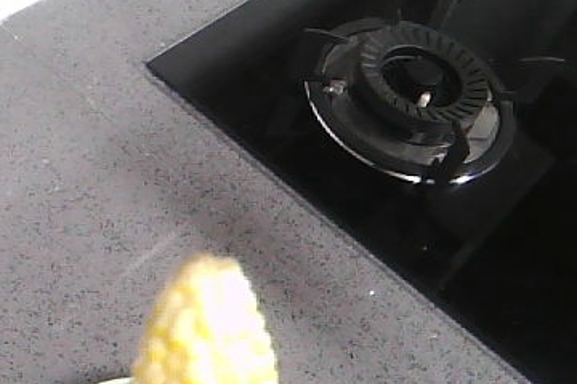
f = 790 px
Q: width check, the burner located at (398, 93) vs 0.3 m: is it wider
Reply YES or NO.
A: NO
